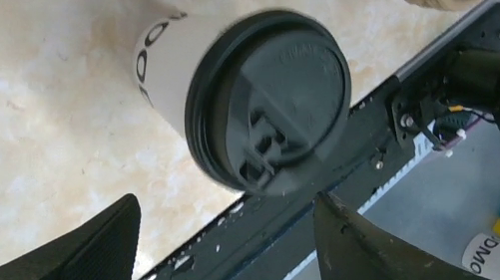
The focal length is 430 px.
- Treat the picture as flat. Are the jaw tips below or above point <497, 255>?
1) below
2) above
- 2)
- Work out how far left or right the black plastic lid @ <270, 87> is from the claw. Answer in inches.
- 0.8 inches right
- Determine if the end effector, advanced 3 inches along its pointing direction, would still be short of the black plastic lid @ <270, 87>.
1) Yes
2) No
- 2)
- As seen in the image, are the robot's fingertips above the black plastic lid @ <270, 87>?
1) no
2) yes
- 1)
